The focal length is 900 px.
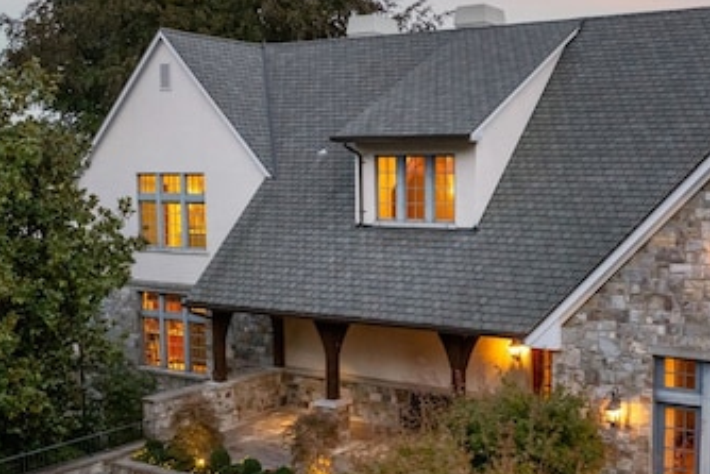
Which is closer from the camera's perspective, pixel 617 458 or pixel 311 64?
pixel 617 458

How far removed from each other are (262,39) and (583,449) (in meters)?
25.1

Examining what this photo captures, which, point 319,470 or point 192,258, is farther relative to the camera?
point 192,258

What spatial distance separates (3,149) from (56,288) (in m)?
2.34

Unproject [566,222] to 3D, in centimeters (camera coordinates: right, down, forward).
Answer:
(376, -27, 1579)

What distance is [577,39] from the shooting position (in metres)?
19.4

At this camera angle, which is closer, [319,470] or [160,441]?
[319,470]

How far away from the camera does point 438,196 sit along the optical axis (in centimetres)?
1767

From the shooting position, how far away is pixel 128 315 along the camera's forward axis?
22806 mm

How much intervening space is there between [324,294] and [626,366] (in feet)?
20.8

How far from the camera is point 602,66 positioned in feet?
60.7

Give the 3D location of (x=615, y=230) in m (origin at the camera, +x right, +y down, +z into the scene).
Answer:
(4.42, -0.11, 15.01)

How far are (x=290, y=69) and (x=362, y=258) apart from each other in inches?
306

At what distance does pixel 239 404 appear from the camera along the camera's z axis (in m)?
19.0

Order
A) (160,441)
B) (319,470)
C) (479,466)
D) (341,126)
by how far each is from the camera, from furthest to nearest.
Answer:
1. (341,126)
2. (160,441)
3. (319,470)
4. (479,466)

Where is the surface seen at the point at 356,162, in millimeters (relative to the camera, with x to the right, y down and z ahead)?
(48, -1489, 18453)

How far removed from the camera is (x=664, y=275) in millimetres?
12257

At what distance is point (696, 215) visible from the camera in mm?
11879

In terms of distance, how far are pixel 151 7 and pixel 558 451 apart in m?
24.7

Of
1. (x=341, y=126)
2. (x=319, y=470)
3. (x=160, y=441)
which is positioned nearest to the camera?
(x=319, y=470)

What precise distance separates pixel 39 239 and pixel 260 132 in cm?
723

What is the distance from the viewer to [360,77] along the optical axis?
22.1 meters

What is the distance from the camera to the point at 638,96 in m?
17.3
